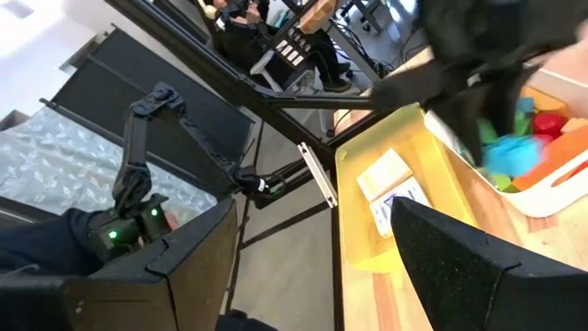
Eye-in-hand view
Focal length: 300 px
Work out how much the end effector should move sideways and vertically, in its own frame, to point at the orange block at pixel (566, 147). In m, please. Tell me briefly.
Shift 0.271 meters right and 0.036 meters down.
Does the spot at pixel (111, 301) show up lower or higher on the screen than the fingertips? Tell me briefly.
The spot at pixel (111, 301) is lower in the picture.
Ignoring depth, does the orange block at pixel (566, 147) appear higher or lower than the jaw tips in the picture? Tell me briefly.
The orange block at pixel (566, 147) is higher in the picture.
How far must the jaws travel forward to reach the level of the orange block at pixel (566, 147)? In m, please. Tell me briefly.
Close to 0.195 meters.
